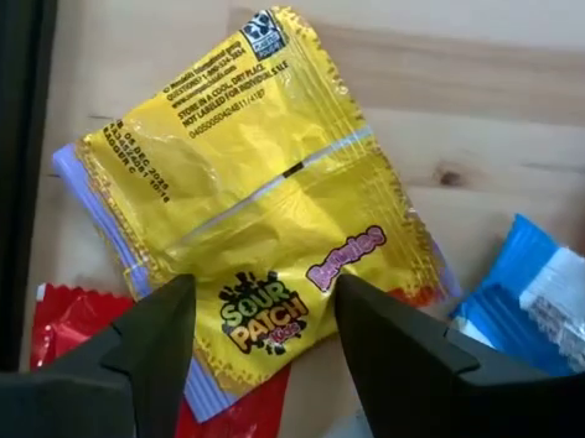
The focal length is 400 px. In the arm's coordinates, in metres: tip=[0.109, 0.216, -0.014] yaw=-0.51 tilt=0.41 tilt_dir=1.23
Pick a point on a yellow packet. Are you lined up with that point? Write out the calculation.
Yellow packet: at (250, 235)
Going straight down, the gripper lands at: (271, 296)
Offset right in the image ≈ -0.005 m
Offset up in the image ≈ 0.015 m
Image right, in the arm's axes = (cos(yaw), sin(yaw)) = (cos(-0.51), sin(-0.51)) = (0.873, -0.488)
Image up, in the arm's axes = (-sin(yaw), cos(yaw)) = (0.488, 0.873)
Move = offset right × image right + offset up × image up = -0.005 × (0.873, -0.488) + 0.015 × (0.488, 0.873) = (0.003, 0.016) m
Goal = tip + move = (0.109, 0.216) + (0.003, 0.016) = (0.112, 0.232) m
Length of the move = √(0.003² + 0.016²) = 0.016 m
Lined up (within 0.02 m)? 0.016 < 0.02, so yes
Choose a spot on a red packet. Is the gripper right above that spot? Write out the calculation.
Red packet: at (77, 314)
Going straight down, the gripper lands at: (271, 296)
Offset right in the image ≈ -0.051 m
Offset up in the image ≈ -0.005 m
Image right, in the arm's axes = (cos(yaw), sin(yaw)) = (cos(-0.51), sin(-0.51)) = (0.873, -0.488)
Image up, in the arm's axes = (-sin(yaw), cos(yaw)) = (0.488, 0.873)
Move = offset right × image right + offset up × image up = -0.051 × (0.873, -0.488) + (-0.005) × (0.488, 0.873) = (-0.047, 0.021) m
Goal = tip + move = (0.109, 0.216) + (-0.047, 0.021) = (0.062, 0.237) m
Length of the move = √((-0.047)² + 0.021²) = 0.051 m
Lined up (within 0.02 m)? 0.051 ≥ 0.02, so no
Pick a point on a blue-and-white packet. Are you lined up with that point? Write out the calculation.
Blue-and-white packet: at (548, 291)
Going straight down, the gripper lands at: (271, 296)
Offset right in the image ≈ 0.066 m
Offset up in the image ≈ 0.003 m
Image right, in the arm's axes = (cos(yaw), sin(yaw)) = (cos(-0.51), sin(-0.51)) = (0.873, -0.488)
Image up, in the arm's axes = (-sin(yaw), cos(yaw)) = (0.488, 0.873)
Move = offset right × image right + offset up × image up = 0.066 × (0.873, -0.488) + 0.003 × (0.488, 0.873) = (0.059, -0.030) m
Goal = tip + move = (0.109, 0.216) + (0.059, -0.030) = (0.168, 0.186) m
Length of the move = √(0.059² + (-0.030)²) = 0.066 m
Lined up (within 0.02 m)? 0.066 ≥ 0.02, so no
